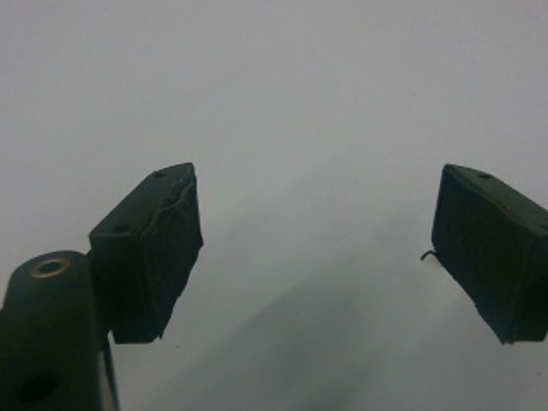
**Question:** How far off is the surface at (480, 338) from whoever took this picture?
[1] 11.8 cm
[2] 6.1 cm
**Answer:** [1]

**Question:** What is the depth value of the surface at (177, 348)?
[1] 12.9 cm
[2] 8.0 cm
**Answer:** [1]

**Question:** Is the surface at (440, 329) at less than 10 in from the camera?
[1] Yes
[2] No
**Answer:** [1]

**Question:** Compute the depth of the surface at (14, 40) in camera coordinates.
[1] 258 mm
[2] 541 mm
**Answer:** [1]

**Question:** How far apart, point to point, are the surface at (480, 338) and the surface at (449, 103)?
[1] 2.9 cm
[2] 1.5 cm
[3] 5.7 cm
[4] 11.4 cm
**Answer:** [4]

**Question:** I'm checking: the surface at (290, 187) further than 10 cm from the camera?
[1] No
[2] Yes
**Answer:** [2]

